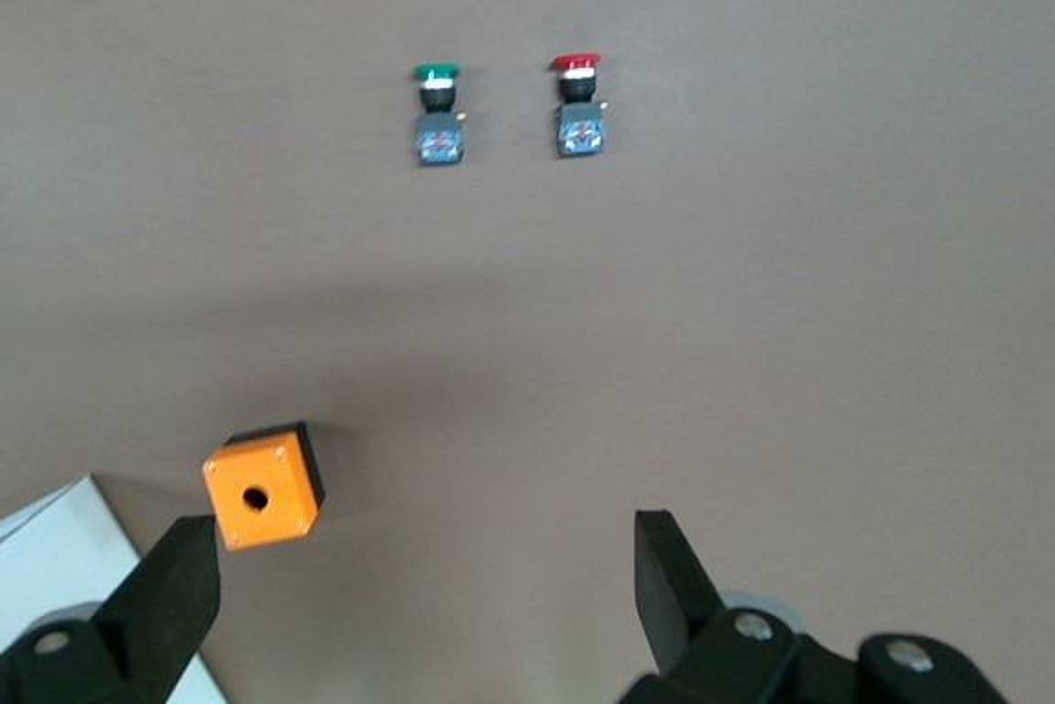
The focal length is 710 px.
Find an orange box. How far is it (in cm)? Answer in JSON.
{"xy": [262, 483], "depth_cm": 58.4}
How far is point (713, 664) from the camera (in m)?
0.097
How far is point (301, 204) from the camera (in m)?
0.610
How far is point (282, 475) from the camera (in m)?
0.583
